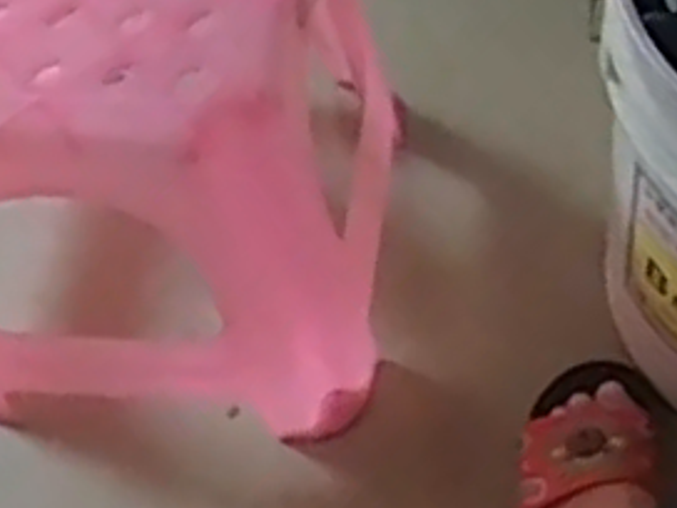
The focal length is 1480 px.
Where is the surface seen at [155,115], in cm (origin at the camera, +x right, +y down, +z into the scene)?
(-9.4, -7.2, 77.9)

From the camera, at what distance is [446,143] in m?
1.103

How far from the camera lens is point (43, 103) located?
78.0cm

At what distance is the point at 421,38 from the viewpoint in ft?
4.230

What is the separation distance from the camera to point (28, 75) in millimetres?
816

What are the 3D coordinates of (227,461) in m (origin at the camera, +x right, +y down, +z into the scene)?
(-0.070, 0.133, 0.983)

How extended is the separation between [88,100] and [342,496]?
338 millimetres

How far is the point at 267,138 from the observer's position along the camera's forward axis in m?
0.806

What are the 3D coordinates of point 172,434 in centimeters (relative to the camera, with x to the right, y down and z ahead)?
(-10.6, 11.7, 99.9)

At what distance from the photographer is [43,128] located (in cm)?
78.0

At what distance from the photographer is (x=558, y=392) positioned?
967mm

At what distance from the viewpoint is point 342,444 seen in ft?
3.250

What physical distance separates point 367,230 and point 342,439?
0.458 ft

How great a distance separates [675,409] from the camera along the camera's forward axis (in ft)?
3.166
